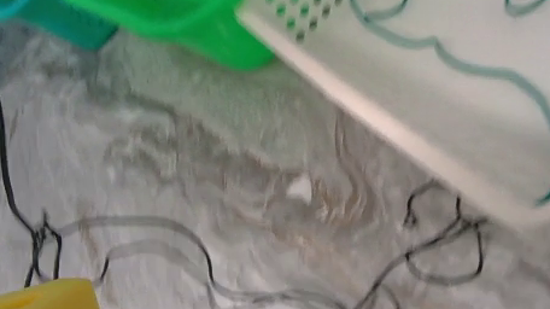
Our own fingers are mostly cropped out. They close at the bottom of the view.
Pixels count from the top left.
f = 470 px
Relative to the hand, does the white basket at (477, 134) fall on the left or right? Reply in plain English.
For the white basket, it's right.
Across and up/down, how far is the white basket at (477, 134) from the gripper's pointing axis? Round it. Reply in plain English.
Shift 9 centimeters right and 6 centimeters down.
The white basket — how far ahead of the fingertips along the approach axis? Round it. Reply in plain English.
Estimated 19 centimeters.
